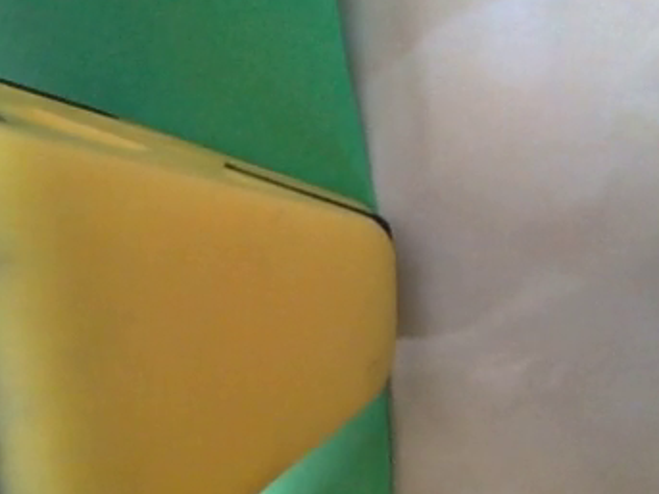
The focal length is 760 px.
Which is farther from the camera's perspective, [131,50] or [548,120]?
[131,50]

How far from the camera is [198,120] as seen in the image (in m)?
0.086

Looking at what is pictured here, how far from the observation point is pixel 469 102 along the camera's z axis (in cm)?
6.6

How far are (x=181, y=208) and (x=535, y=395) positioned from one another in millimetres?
35

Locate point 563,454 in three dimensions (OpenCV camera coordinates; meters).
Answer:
(0.020, 0.018, 0.065)

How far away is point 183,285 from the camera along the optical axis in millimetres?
50

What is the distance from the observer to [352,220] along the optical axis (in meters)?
0.064

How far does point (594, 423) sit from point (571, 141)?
2.3 cm

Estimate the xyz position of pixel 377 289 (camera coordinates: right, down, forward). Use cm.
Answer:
(0.4, 0.4, 6.8)

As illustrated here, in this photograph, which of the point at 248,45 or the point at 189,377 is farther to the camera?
the point at 248,45

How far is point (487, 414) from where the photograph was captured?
0.069 meters

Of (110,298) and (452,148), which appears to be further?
(452,148)

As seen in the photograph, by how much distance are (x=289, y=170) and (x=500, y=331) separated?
0.027 m

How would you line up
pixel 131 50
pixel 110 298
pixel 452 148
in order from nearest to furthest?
1. pixel 110 298
2. pixel 452 148
3. pixel 131 50

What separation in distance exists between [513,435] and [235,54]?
47 mm

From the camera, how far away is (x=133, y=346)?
0.156 feet

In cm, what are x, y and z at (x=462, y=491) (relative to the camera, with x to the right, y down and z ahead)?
(1.3, 2.4, 7.2)

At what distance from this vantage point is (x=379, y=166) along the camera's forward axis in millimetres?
73

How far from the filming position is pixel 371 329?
68 millimetres

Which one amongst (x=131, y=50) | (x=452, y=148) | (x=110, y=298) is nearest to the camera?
(x=110, y=298)

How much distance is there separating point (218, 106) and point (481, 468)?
0.046m

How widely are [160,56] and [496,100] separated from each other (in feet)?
0.137

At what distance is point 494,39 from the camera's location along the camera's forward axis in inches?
2.51
